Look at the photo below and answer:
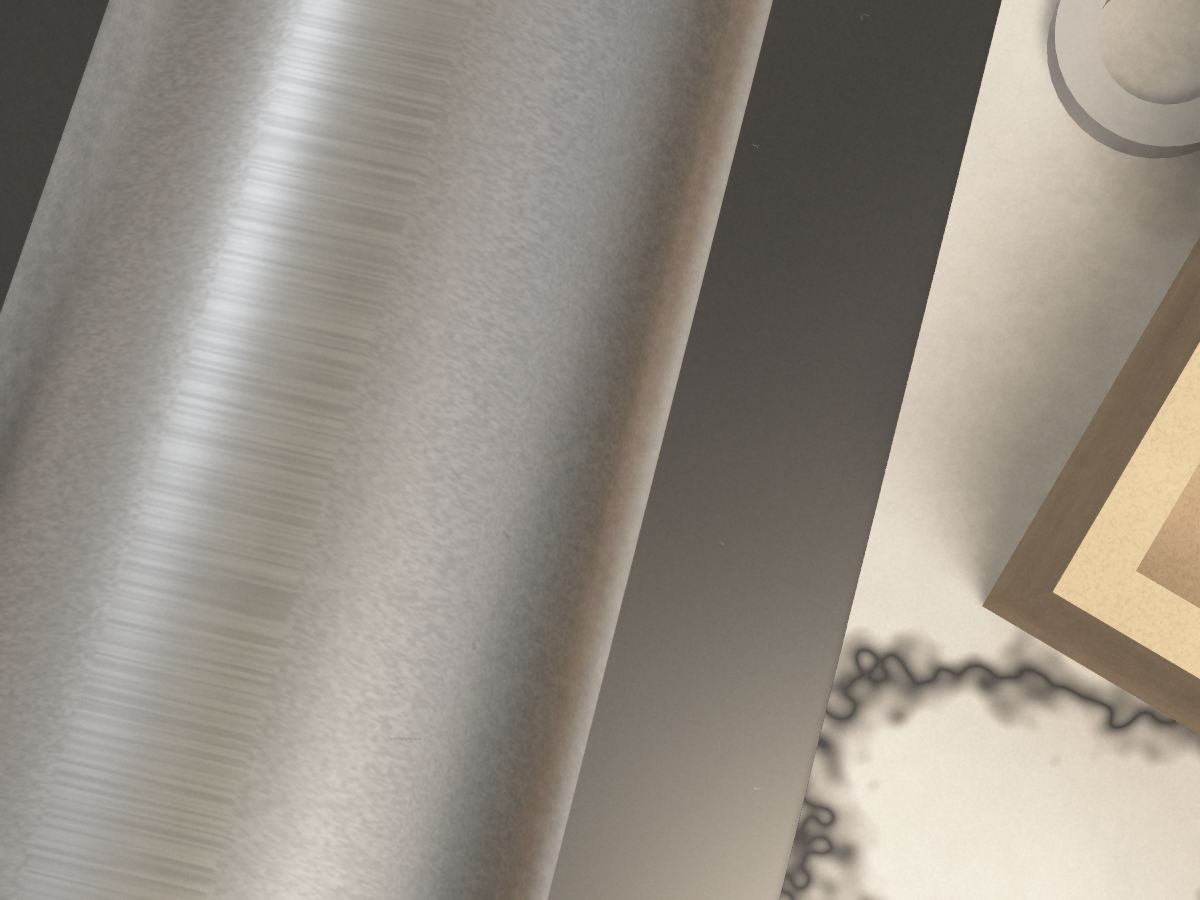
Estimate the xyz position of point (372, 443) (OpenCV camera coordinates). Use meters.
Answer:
(-0.023, -0.001, 0.354)

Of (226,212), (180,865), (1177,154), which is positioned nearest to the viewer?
(180,865)

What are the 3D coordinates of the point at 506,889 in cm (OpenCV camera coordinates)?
(-1.0, 4.5, 35.6)

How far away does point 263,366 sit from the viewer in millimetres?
356

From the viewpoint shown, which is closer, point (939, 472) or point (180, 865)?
point (180, 865)

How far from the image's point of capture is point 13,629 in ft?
1.141

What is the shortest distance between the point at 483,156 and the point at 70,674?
7.2cm

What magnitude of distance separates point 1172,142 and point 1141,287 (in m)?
0.037

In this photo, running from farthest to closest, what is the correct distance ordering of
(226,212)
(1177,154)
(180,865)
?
(1177,154) > (226,212) > (180,865)

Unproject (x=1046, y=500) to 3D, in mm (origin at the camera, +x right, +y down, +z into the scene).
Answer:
(103, 12, 800)

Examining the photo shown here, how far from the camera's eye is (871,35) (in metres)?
0.817

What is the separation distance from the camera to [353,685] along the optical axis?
345 mm

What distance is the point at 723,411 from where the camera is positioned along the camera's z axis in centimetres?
81.3

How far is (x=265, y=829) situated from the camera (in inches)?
13.25

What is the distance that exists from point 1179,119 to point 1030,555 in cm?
11.5

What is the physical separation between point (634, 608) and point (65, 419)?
458mm

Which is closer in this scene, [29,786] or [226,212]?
[29,786]

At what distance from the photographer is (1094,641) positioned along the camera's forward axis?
702 mm

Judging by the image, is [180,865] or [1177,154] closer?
[180,865]

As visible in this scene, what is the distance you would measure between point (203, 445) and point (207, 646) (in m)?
0.022

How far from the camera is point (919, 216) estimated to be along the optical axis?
814mm

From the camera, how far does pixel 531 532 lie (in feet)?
1.193
